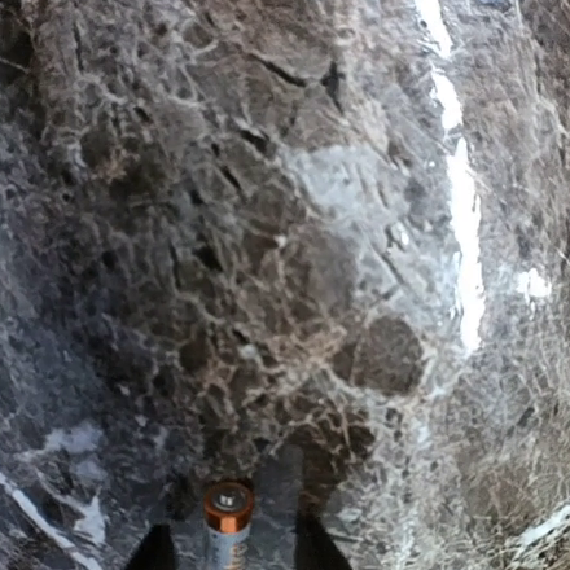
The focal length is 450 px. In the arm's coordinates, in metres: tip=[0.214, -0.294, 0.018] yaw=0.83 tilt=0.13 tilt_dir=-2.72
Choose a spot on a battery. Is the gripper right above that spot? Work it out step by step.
Battery: pixel (229, 501)
Going straight down, the gripper lands at: (236, 541)
Error right in the picture ≈ -0.002 m
Error up in the picture ≈ 0.012 m
Picture right, in the arm's axes = (cos(yaw), sin(yaw)) = (cos(0.83), sin(0.83)) = (0.675, 0.738)
Picture up, in the arm's axes = (-sin(yaw), cos(yaw)) = (-0.738, 0.675)
Move = error right × picture right + error up × picture up = -0.002 × (0.675, 0.738) + 0.012 × (-0.738, 0.675) = (-0.010, 0.007) m
New position = tip + move = (0.214, -0.294) + (-0.010, 0.007) = (0.204, -0.287) m
Length of the move = √((-0.010)² + 0.007²) = 0.012 m
Lined up (within 0.02 m)? 0.012 < 0.02, so yes
